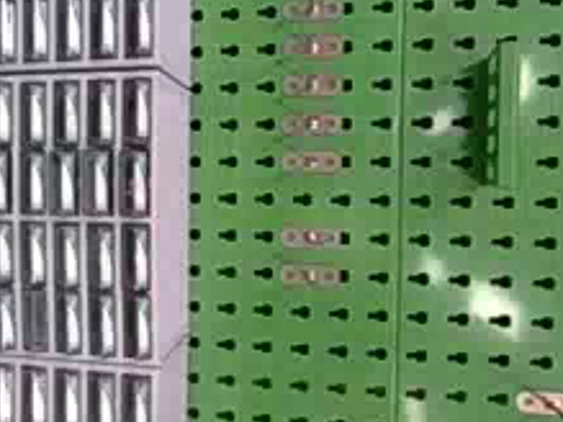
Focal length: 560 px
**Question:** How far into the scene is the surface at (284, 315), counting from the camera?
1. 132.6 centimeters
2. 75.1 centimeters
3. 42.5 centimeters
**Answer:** 2.

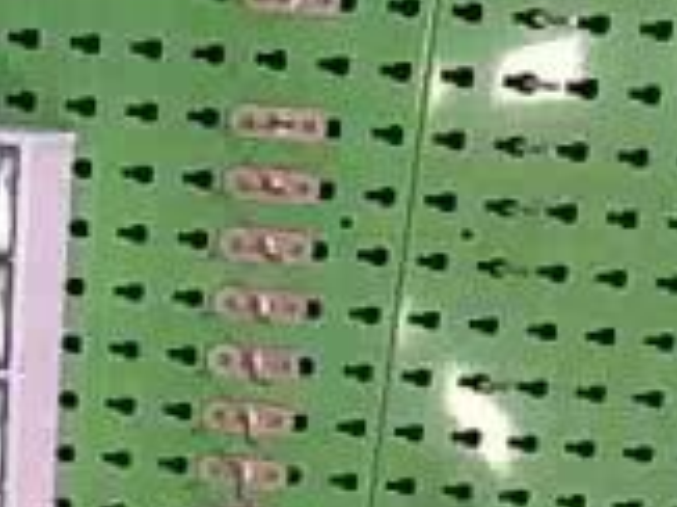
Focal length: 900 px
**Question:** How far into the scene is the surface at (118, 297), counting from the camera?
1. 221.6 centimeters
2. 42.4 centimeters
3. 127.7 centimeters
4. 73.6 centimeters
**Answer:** 4.

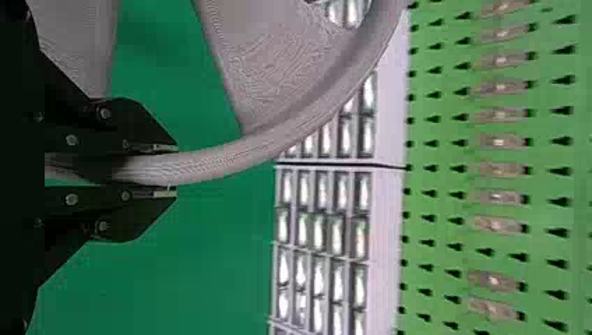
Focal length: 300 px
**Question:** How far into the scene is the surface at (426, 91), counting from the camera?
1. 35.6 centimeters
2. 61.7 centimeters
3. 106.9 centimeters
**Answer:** 2.

